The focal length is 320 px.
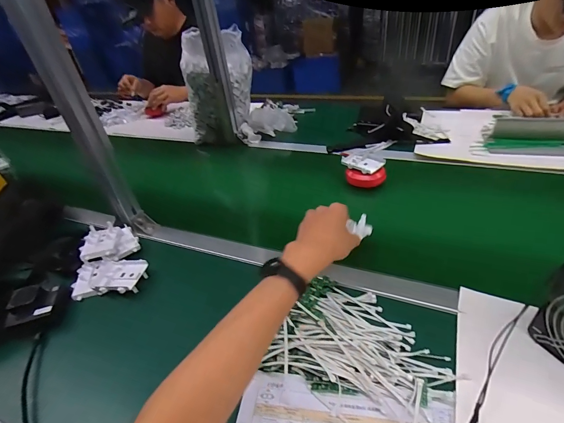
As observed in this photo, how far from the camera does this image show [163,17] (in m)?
1.153

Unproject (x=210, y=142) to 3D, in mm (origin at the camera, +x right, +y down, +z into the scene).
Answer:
(-226, -215, 1005)

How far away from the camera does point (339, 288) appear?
0.508 metres

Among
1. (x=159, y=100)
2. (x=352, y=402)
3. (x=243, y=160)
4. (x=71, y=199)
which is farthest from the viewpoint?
(x=159, y=100)

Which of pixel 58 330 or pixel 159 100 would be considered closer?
pixel 58 330

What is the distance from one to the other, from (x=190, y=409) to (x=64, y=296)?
15.48 inches

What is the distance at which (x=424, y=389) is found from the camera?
37.4 centimetres

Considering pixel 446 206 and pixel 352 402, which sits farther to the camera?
pixel 446 206

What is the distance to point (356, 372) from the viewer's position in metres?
0.391

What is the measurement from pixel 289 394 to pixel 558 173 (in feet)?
2.124

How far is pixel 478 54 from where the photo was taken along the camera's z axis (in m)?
0.997

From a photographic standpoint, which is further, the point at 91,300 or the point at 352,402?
the point at 91,300

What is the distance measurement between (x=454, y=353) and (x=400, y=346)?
0.223ft

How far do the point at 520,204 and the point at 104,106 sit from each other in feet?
4.715

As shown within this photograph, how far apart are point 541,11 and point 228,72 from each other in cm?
88.2

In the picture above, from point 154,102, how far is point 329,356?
1.130m

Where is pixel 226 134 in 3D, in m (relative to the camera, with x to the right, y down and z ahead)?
(-0.167, -0.232, 0.967)

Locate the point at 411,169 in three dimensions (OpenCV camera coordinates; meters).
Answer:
(0.297, -0.097, 0.733)

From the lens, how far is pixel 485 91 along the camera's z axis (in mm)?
1058

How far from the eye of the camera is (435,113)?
1.006m

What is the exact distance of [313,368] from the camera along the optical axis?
1.343 ft

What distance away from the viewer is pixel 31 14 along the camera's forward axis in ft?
1.439

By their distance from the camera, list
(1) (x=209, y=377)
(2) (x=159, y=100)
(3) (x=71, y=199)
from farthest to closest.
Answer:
(2) (x=159, y=100) → (3) (x=71, y=199) → (1) (x=209, y=377)
